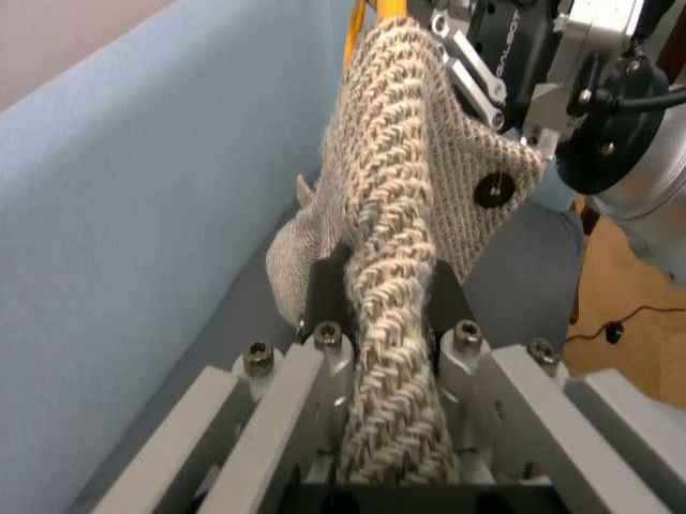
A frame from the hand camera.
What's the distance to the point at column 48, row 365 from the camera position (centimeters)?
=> approx. 51.9 cm
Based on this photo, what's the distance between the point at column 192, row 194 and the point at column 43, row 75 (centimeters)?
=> approx. 25.3 cm
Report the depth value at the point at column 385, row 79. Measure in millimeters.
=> approx. 126 mm
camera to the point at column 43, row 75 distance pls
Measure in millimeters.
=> approx. 543 mm
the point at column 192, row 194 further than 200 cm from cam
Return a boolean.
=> false
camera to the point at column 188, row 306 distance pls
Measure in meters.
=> approx. 0.719 m
